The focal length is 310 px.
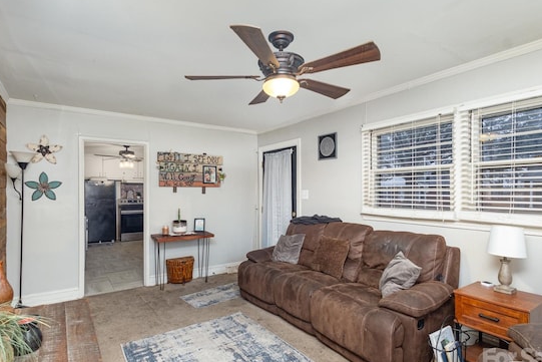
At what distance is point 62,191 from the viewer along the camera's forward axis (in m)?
3.99

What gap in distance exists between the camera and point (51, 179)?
154 inches

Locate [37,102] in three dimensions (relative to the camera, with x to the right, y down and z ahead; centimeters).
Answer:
(-288, -96, 383)

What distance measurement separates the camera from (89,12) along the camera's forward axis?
1.97 meters

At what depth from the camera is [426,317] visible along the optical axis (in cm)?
234

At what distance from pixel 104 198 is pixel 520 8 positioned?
8702 millimetres

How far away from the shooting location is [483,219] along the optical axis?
2686mm

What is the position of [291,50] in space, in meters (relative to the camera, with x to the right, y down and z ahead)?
(0.16, -1.02, 2.50)

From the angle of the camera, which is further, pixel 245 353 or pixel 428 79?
pixel 428 79

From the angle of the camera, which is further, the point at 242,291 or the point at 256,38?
the point at 242,291

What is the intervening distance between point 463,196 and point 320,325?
175 centimetres

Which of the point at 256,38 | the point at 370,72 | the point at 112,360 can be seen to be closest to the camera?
the point at 256,38

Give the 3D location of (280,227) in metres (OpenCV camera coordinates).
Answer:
(0.15, 0.76, 5.08)

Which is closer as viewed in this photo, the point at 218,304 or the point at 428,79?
the point at 428,79

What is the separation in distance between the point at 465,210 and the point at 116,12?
3145 millimetres

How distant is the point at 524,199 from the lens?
253 cm

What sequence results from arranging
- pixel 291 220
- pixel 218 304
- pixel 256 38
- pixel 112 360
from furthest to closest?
pixel 291 220, pixel 218 304, pixel 112 360, pixel 256 38

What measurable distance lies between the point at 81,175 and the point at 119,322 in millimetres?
1991

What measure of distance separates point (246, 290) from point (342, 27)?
2.98 metres

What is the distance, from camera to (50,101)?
3826 millimetres

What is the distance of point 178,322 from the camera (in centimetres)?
324

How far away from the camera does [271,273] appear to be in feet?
11.4

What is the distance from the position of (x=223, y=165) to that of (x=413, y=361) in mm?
3957
